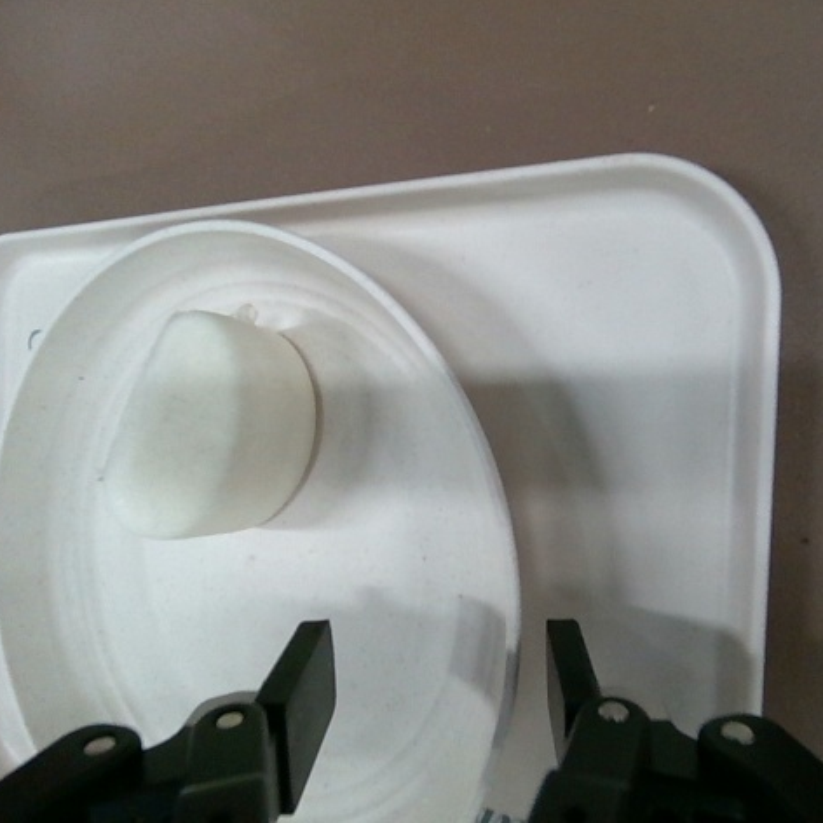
Turn this picture through a half turn: is the bun then on the left or right of it?
right
To move the tray at [633, 372] closer to the middle of the picture, which way would it have to go, left or right?
left
Scanning sideways across the image, starting from which edge, right or left, would the bun turn up later?
right
